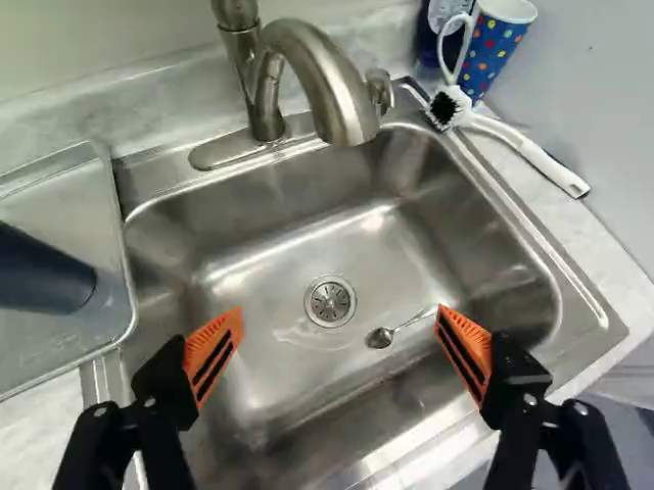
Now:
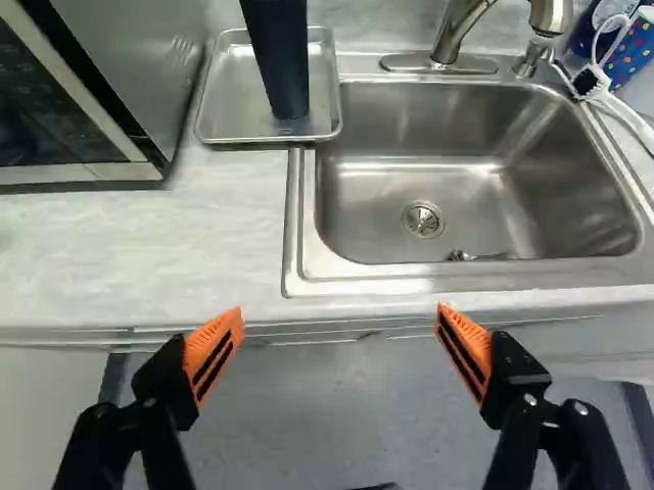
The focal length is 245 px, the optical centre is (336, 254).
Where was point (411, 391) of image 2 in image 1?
hidden
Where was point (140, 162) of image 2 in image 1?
out of view
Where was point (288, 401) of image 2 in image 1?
out of view
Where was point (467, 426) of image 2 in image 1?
hidden
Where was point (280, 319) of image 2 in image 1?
out of view
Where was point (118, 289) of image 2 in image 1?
out of view
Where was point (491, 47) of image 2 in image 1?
hidden
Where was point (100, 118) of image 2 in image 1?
out of view
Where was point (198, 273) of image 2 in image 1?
out of view
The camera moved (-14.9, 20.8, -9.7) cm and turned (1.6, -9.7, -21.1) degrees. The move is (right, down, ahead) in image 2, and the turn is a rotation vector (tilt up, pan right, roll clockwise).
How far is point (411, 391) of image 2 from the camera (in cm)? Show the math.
In image 1: hidden, so can't triangulate
Depth by eye ~ 105.4 cm
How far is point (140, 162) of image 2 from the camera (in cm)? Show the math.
In image 1: out of view, so can't triangulate
Depth by eye ~ 31.5 cm
